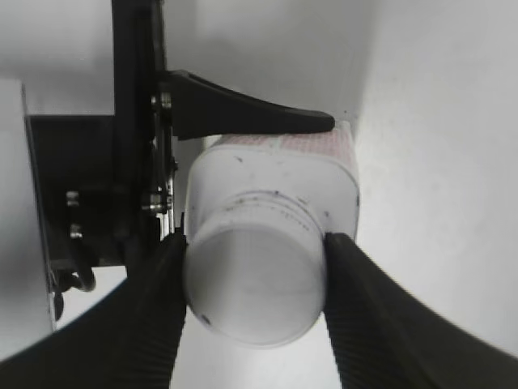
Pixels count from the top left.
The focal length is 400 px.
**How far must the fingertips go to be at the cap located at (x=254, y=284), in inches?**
0.8 inches

